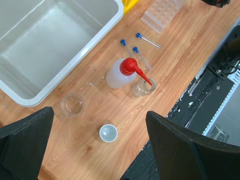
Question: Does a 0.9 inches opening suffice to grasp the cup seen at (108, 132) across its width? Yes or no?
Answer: no

